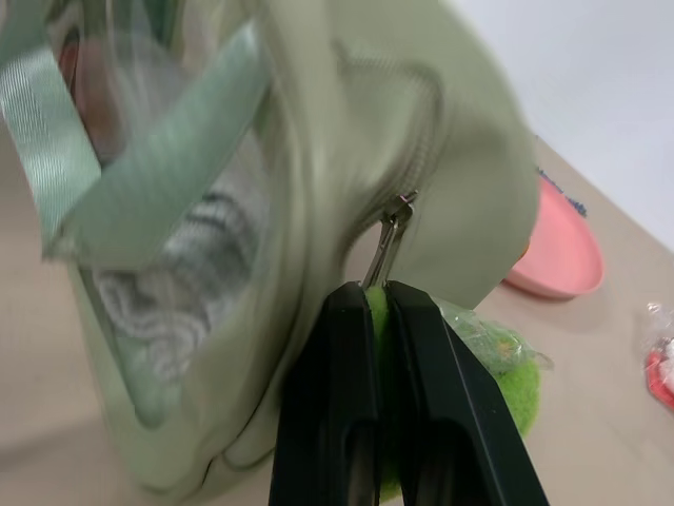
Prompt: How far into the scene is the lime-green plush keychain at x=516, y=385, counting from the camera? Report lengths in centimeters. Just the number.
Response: 9

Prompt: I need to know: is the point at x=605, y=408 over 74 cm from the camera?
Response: no

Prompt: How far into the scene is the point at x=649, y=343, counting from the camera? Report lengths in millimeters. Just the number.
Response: 389

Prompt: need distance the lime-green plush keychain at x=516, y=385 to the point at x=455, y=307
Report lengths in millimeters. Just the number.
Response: 23

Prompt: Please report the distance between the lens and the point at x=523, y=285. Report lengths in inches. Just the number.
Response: 13

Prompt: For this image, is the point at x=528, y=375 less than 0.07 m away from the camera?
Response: no

